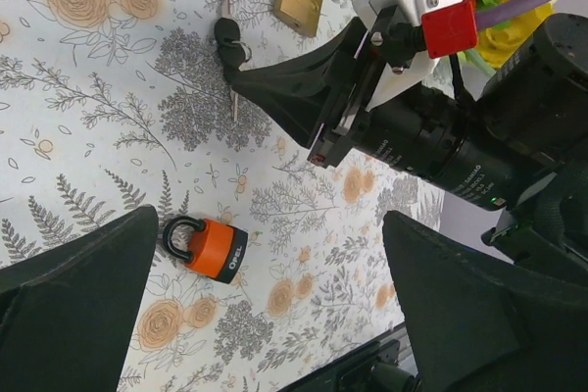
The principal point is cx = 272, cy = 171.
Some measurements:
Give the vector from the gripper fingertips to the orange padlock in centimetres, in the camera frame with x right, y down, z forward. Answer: (-4.3, 4.5, 15.3)
